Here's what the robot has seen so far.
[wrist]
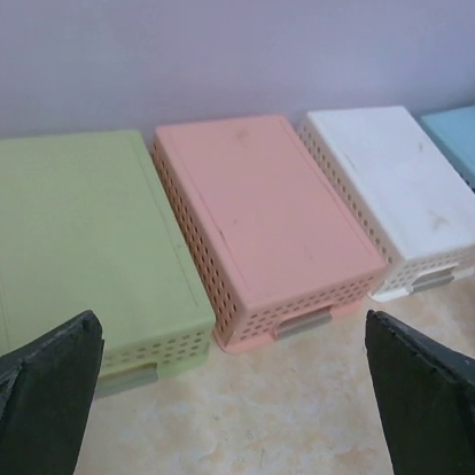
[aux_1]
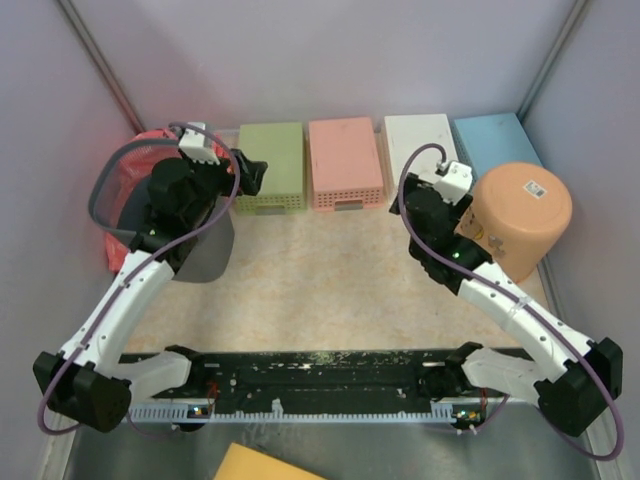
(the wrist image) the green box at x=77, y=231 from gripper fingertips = 13.1 in
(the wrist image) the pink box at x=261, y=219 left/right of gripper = right
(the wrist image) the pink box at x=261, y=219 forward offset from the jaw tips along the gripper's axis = 11.2 in
